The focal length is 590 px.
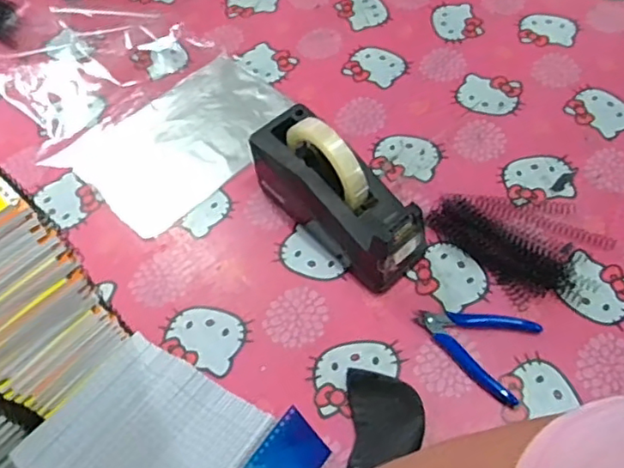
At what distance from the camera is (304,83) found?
2.599ft

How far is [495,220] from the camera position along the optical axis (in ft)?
2.082

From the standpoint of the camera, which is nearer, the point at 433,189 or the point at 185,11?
the point at 433,189

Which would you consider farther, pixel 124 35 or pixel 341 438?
pixel 124 35

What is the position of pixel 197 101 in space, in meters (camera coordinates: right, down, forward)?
(-0.153, -0.179, 0.790)

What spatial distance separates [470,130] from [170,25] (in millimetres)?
468

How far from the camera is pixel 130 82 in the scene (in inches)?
31.62

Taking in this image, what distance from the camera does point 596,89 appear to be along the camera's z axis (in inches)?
29.37

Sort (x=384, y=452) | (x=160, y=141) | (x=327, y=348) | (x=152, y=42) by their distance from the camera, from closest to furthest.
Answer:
(x=384, y=452), (x=327, y=348), (x=160, y=141), (x=152, y=42)

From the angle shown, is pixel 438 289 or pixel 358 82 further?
pixel 358 82

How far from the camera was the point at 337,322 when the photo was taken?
1.979 ft

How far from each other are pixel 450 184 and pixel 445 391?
0.241 meters

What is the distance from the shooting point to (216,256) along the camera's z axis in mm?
657

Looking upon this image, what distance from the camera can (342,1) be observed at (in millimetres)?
890

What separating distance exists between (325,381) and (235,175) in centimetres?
27.5

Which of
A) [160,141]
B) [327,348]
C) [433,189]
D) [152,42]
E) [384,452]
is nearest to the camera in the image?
[384,452]

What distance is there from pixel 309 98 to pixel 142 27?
0.934ft

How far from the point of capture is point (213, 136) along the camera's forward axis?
2.468ft

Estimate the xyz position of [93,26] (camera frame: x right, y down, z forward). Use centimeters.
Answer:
(-32.6, -31.3, 88.0)

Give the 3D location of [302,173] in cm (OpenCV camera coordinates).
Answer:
(-0.9, -6.2, 59.7)

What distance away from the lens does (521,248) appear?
61.5 cm

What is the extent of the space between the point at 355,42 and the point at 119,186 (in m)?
0.384

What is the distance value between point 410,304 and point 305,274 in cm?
11.7
